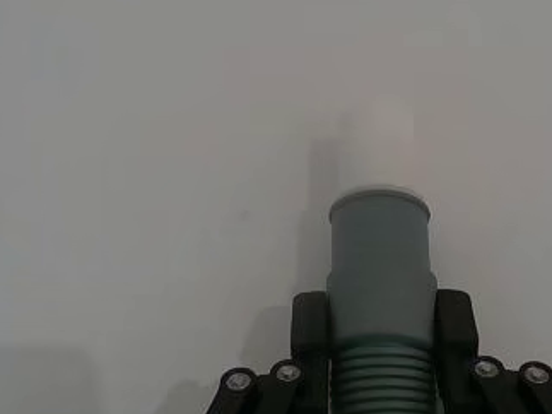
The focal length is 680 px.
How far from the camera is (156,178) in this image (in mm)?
215

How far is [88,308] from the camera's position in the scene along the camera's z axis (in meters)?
0.199

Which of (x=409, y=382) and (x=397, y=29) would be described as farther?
(x=397, y=29)

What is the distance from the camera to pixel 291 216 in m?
0.203

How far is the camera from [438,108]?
0.199m

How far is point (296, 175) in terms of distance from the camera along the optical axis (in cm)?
20.9

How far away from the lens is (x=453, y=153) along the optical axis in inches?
7.49

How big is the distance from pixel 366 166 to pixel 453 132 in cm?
3.6

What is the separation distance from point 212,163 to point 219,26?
5.4cm

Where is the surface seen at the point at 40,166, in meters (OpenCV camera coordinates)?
(-0.074, -0.013, 0.225)

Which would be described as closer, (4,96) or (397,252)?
(397,252)

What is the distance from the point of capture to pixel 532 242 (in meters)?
0.173

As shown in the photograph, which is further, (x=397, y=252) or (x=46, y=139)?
(x=46, y=139)

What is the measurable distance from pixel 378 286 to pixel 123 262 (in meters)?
0.084

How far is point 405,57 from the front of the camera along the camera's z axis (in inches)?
8.39

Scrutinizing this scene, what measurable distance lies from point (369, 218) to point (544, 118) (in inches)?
2.63

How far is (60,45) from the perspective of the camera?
0.247m

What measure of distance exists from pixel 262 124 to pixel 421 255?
0.080 m

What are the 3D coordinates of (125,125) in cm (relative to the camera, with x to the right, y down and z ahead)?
(-4.8, -2.6, 22.6)

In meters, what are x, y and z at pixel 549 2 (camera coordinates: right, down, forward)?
(0.088, -0.066, 0.210)

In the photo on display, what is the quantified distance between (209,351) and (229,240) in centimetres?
3.4
